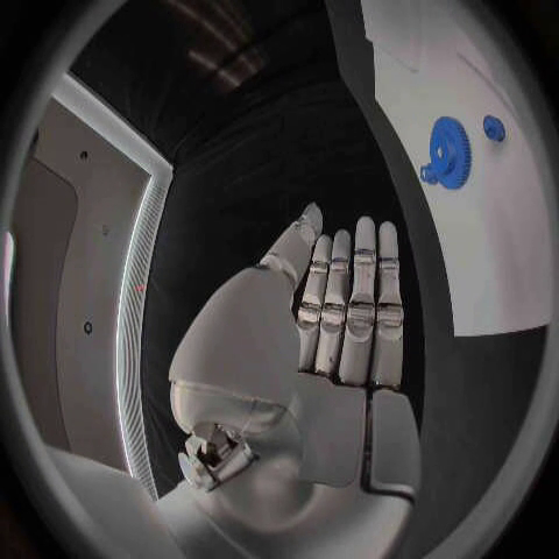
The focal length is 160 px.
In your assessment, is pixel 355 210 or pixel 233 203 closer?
pixel 355 210

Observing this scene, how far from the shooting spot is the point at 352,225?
503mm

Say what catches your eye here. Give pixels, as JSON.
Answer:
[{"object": "gear", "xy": [447, 149]}]

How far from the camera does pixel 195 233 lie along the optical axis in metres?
0.878

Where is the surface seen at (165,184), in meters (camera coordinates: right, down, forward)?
(-1.200, -0.799, 1.280)

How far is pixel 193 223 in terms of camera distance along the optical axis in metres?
0.913

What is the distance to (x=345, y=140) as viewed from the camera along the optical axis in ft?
1.902

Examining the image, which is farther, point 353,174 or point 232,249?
point 232,249

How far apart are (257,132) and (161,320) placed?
3.957 ft

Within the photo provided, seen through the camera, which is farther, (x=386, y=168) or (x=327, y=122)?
(x=327, y=122)

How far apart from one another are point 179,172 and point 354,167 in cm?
158.1

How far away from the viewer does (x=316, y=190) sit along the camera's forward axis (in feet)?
1.931

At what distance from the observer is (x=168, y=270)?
94.6 centimetres

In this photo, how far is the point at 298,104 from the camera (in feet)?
2.519

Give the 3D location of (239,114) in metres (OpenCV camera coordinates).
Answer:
(-0.341, -1.105, 1.011)

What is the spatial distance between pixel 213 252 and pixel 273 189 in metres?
0.391

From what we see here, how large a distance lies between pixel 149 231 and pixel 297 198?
137.0 cm

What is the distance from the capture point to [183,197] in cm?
107.8
